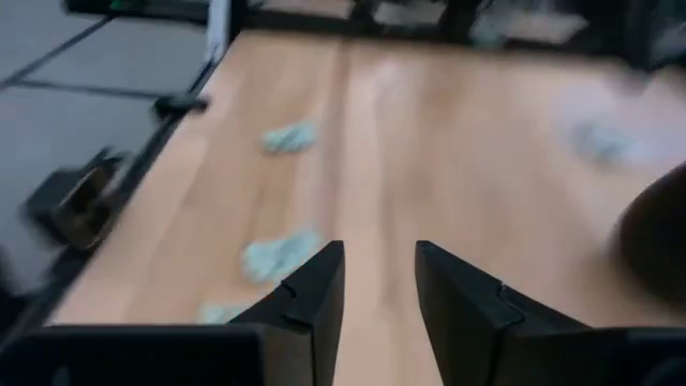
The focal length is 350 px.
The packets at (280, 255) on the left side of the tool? Yes
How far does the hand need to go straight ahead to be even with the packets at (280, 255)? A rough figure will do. 14cm
